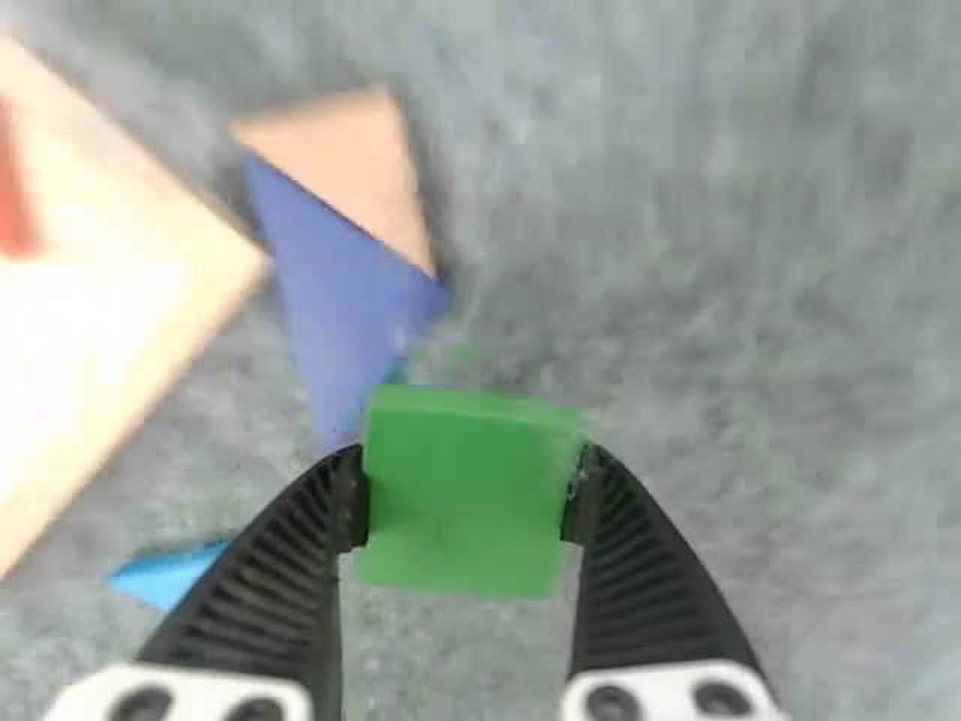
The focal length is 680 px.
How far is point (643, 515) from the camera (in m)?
0.11
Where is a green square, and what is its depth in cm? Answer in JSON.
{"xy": [464, 488], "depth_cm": 12.3}
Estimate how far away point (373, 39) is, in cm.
14.4
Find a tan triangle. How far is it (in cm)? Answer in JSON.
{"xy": [347, 158], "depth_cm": 14.7}
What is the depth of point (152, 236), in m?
0.15
